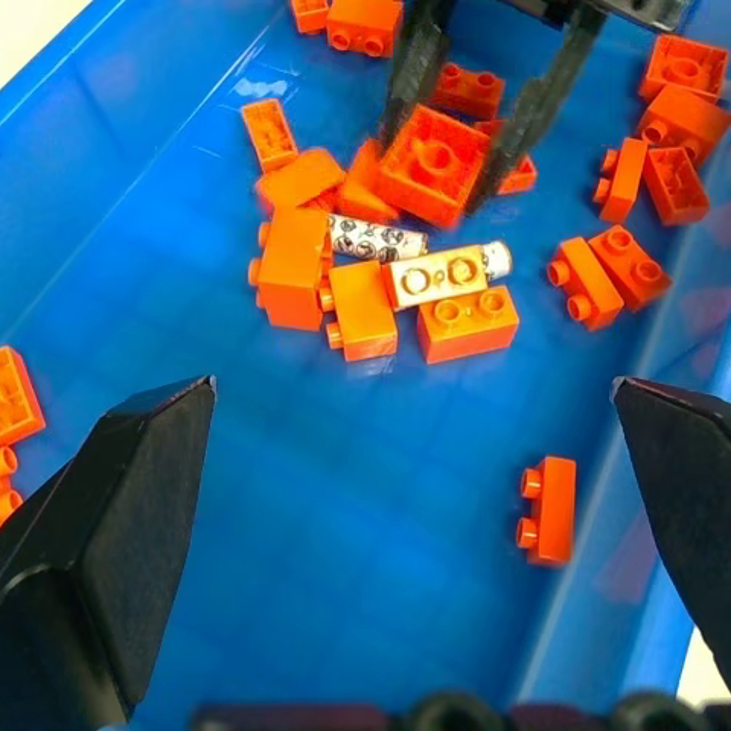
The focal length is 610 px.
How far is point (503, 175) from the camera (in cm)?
21.0
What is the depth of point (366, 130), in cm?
25.0
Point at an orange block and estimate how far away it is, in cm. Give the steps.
Pixel: (576, 270)
Endpoints: (559, 248), (608, 325)
Apparent size = √((608 − 559)² + (325 − 248)²) = 91 px
Physical size ≈ 3.2 cm
Depth = focal length × physical size ÷ apparent size = 610 × 3.2 ÷ 91 = 21.5 cm
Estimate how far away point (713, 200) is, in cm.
21.5
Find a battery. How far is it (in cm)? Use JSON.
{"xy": [360, 239], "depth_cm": 21.5}
